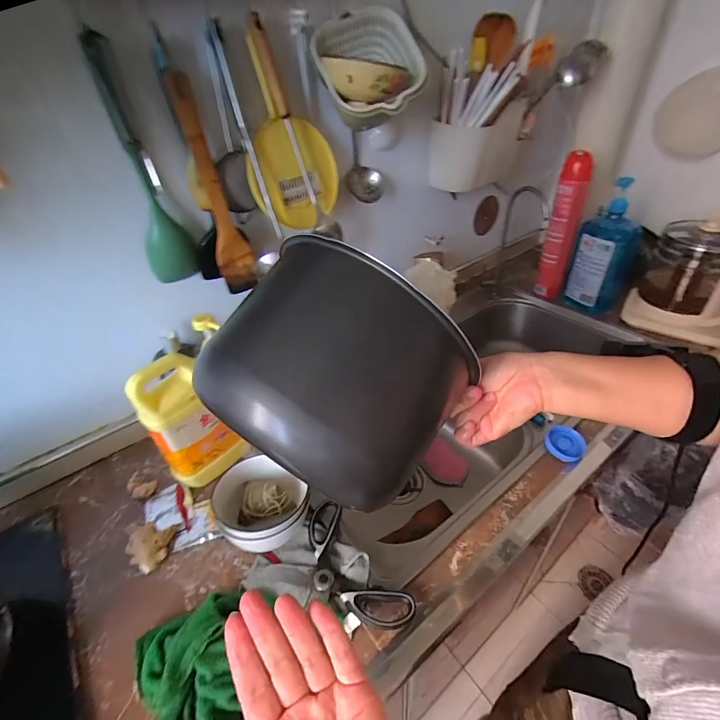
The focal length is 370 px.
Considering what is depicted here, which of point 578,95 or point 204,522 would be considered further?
point 578,95

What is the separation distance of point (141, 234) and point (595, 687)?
74.3 centimetres

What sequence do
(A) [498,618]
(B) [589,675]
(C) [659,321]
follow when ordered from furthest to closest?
(A) [498,618]
(C) [659,321]
(B) [589,675]

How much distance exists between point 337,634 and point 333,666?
1.7 cm

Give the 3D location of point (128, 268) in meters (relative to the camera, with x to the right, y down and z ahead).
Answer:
(-0.374, -0.147, 0.597)

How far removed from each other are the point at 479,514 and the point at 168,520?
0.46 meters

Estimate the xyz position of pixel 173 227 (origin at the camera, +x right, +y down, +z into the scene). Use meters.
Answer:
(-0.276, -0.197, 0.547)

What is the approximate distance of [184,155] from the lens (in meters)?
0.55

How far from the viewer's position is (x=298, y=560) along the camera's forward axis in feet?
1.59

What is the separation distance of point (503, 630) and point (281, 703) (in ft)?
3.61

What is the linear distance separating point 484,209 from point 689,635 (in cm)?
97.7

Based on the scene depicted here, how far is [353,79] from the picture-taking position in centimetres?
50.3

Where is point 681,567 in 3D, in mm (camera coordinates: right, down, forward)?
(220, 142, 253)

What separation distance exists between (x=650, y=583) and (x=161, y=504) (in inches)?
24.46

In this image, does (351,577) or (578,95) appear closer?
(351,577)

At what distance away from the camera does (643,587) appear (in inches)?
11.75

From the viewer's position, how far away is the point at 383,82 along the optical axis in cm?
50.4

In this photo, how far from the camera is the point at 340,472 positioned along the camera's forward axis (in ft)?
0.91

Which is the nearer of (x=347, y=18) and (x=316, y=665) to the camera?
(x=316, y=665)

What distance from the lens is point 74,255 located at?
0.56 m

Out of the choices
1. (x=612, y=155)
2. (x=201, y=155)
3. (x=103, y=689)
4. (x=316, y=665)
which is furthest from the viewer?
(x=612, y=155)

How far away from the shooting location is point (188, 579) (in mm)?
489

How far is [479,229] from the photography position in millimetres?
1035
